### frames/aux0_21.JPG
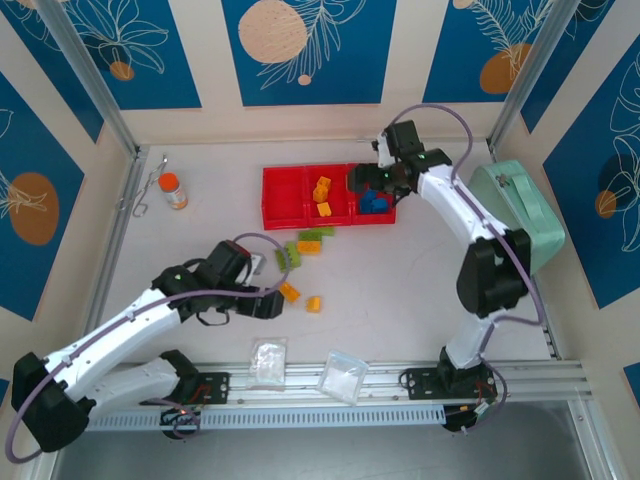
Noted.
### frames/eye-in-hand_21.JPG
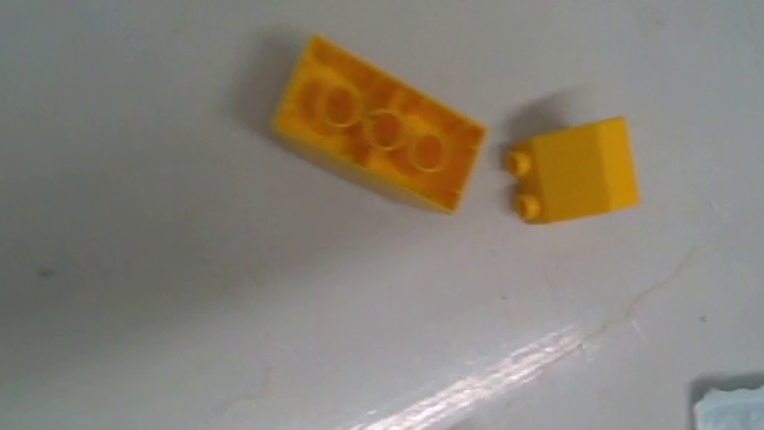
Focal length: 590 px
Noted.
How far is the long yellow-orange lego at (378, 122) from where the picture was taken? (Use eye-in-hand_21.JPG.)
Approx. 0.184 m.
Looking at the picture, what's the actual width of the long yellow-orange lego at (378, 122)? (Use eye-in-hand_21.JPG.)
Approx. 0.032 m.
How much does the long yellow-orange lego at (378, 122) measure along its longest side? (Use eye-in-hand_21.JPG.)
Approx. 0.063 m.
